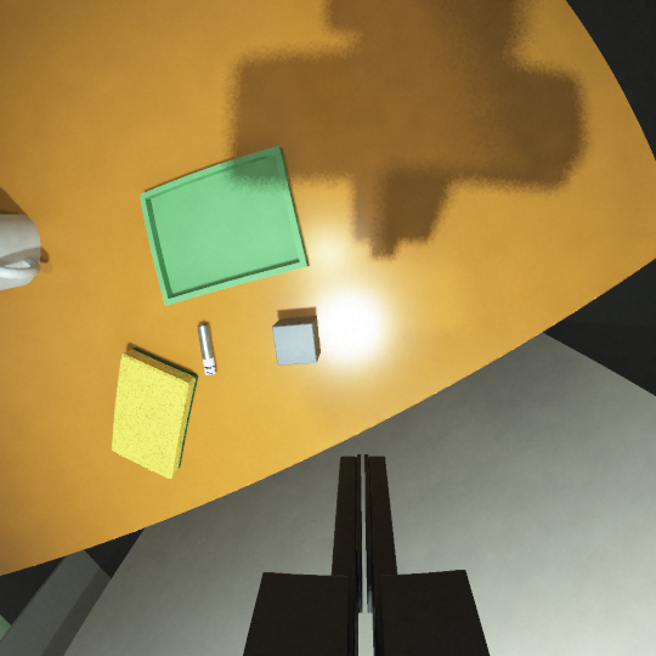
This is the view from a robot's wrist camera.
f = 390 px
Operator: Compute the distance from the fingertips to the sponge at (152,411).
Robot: 28.0 cm
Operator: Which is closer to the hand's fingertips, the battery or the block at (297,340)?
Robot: the block
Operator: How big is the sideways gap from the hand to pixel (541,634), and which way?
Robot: 19.4 cm right
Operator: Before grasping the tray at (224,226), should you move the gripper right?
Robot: no
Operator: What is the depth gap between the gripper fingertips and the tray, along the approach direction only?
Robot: 21.8 cm
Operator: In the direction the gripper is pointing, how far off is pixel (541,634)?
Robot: 11.3 cm
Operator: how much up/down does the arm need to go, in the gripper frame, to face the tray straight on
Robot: 7.9 cm up
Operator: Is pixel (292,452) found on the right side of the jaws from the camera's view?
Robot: no
